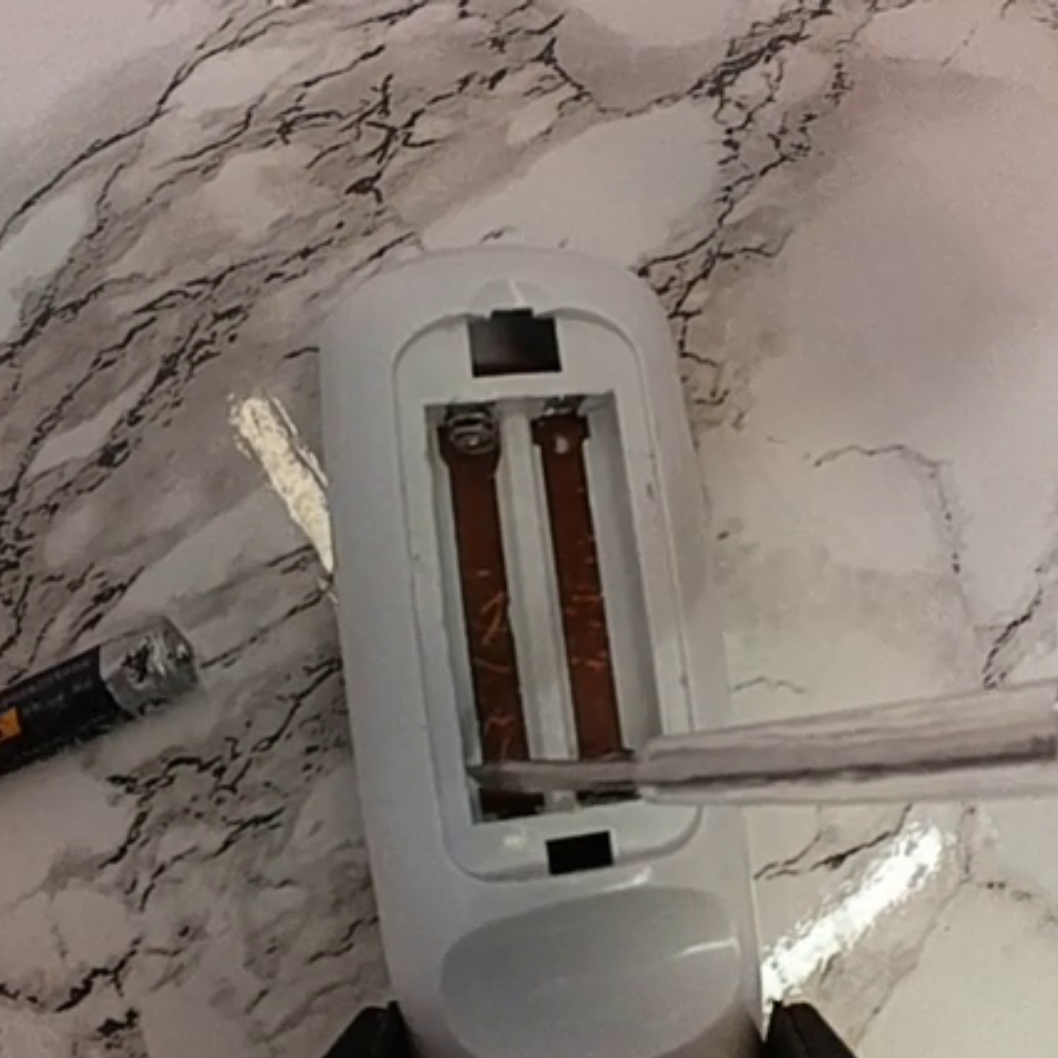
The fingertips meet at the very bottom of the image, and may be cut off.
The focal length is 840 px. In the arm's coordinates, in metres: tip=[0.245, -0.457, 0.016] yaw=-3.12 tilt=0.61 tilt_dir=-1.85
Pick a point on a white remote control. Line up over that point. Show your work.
White remote control: pixel (540, 622)
Going straight down, the gripper lands at: (587, 1049)
Offset right in the image ≈ -0.006 m
Offset up in the image ≈ 0.052 m
Image right, in the arm's axes = (cos(yaw), sin(yaw)) = (cos(-3.12), sin(-3.12)) = (-1.000, -0.022)
Image up, in the arm's axes = (-sin(yaw), cos(yaw)) = (0.022, -1.000)
Move = offset right × image right + offset up × image up = -0.006 × (-1.000, -0.022) + 0.052 × (0.022, -1.000) = (0.007, -0.052) m
Target = tip + move = (0.245, -0.457) + (0.007, -0.052) = (0.252, -0.509) m
Distance to move = √(0.007² + (-0.052)²) = 0.052 m
Lined up to begin with (within 0.02 m)? 0.052 ≥ 0.02, so no
